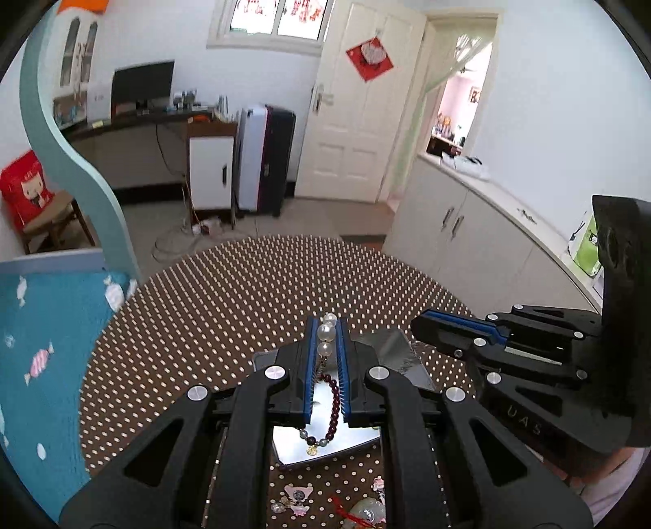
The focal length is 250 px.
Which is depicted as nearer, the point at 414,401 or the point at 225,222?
the point at 414,401

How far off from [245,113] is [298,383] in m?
1.646

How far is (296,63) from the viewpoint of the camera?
1467 mm

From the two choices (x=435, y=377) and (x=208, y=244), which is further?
(x=208, y=244)

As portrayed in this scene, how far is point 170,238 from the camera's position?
141.6cm

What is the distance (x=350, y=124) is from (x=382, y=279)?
1.864 meters

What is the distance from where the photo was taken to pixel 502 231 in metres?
0.767

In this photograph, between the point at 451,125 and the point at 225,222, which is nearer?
the point at 225,222

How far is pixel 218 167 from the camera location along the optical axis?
4.229ft

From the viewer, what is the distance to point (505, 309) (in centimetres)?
76.2

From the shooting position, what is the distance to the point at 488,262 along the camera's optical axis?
2.761 feet

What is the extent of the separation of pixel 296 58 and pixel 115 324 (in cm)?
204.8

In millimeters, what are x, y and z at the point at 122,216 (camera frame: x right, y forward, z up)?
(-550, 501, 123)

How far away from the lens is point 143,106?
3.903 ft

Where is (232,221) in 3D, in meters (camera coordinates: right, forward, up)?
(-0.635, 1.599, 0.273)

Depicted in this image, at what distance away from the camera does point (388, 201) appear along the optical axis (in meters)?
2.502

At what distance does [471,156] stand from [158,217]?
7.397 ft

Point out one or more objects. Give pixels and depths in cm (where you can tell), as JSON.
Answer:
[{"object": "bead bracelet", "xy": [326, 332]}, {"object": "silver metal tin", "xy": [391, 346], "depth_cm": 24.1}]
